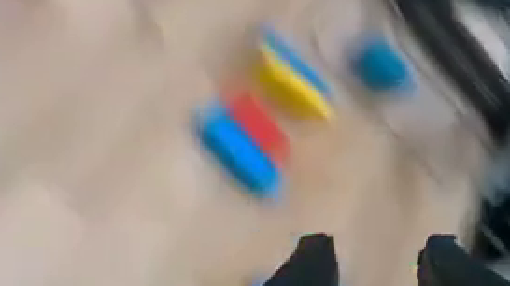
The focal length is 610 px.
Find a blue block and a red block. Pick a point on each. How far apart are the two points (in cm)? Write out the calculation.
Blue block: pixel (226, 139), depth ≈ 45.2 cm
Red block: pixel (247, 109), depth ≈ 47.5 cm
Offset in the image plane ≈ 2.7 cm
Depth offset = 47.5 - 45.2 = 2.3 cm
Straight-line distance = sqrt(offset in the image plane^2 + depth offset^2) = sqrt(2.7^2 + 2.3^2) = 3.5 cm
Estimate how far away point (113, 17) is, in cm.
43.4
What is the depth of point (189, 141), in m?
0.445
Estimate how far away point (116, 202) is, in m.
0.392
